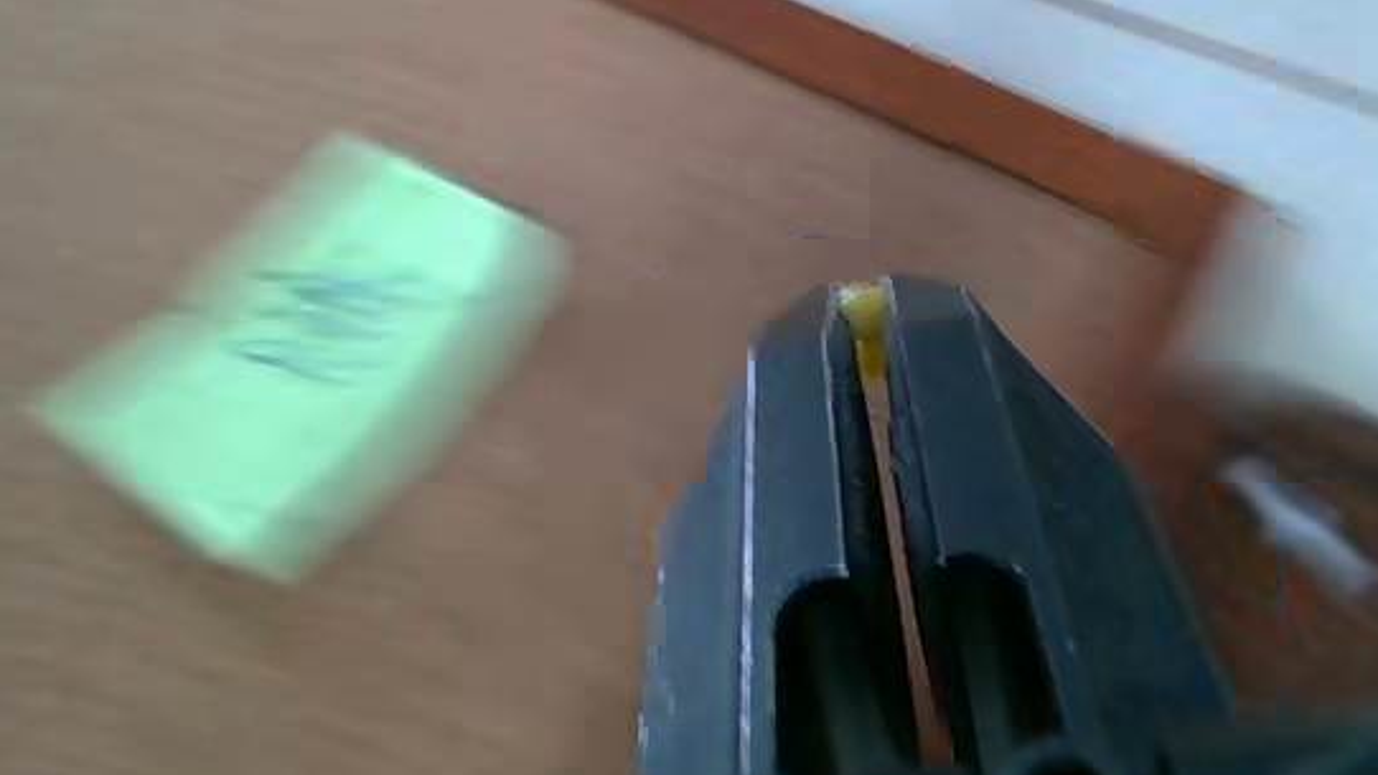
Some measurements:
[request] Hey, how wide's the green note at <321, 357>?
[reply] The span of the green note at <321, 357> from edge to edge is 7.9 centimeters.
